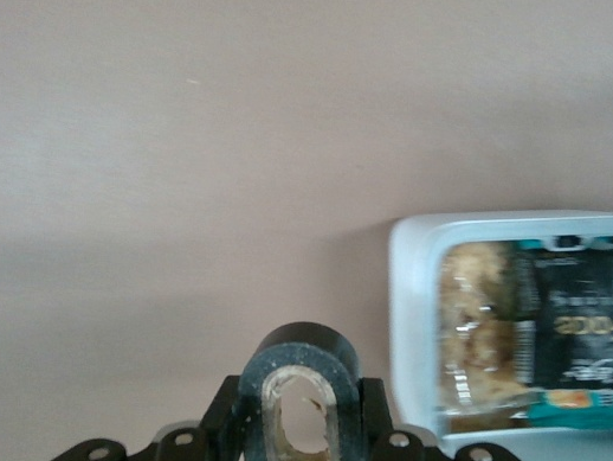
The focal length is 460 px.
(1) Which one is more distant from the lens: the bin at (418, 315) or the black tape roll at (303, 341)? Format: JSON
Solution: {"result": "bin"}
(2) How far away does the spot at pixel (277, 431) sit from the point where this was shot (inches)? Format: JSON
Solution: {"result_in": 5.8}
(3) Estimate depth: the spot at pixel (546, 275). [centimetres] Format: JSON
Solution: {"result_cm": 22.0}
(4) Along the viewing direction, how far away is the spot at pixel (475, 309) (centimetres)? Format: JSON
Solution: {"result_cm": 23.1}
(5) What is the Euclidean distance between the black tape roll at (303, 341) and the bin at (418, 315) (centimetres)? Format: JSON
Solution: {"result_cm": 9.5}
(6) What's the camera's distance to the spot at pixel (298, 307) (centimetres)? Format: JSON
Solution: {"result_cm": 33.7}
